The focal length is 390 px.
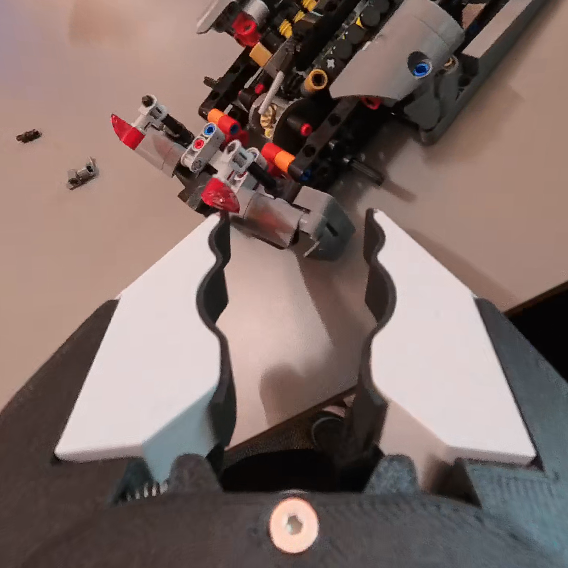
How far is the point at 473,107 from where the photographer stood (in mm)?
159

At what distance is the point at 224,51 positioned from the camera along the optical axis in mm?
223

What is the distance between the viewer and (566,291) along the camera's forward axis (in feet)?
0.476

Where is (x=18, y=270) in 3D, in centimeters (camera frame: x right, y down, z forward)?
(-16.2, -1.1, 24.6)

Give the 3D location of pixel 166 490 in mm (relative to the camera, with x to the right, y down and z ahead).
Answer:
(-19, 33, 68)

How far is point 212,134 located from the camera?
153 millimetres

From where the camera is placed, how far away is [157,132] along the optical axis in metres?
0.161

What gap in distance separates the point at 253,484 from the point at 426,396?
4.84 inches

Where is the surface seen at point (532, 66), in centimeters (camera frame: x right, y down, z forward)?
(10.5, -9.3, 15.4)

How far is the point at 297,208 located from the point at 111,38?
229 millimetres

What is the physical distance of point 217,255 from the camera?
4.31 inches

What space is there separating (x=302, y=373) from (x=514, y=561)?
0.386 feet

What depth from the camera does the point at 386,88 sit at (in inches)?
5.08

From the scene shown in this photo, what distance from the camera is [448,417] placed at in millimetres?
67

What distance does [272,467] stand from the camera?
0.168 metres
